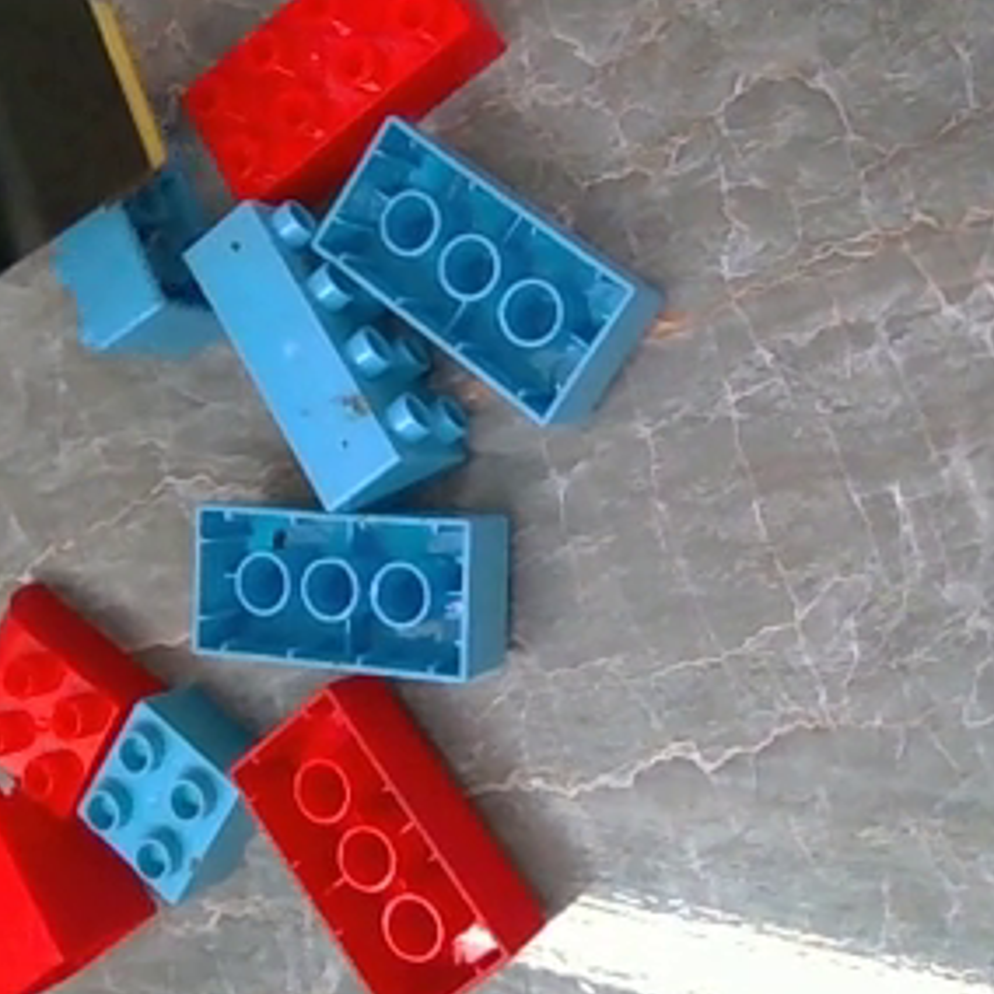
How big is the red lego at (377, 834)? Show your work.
Real size: about 6.3 cm
Opposite edges: (296, 716), (477, 981)
Size in the image = sqrt((477 - 296)^2 + (981 - 716)^2) = 321 px
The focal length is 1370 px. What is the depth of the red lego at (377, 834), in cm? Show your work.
Distance = focal length * real size / size in the image = 1370 * 6.3 / 321 = 26.9 cm
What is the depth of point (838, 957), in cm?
25.7
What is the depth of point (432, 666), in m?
0.268
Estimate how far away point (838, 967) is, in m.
0.257
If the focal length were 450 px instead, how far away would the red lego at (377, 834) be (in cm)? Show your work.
Distance = focal length * real size / size in the image = 450 * 6.3 / 321 = 8.8 cm
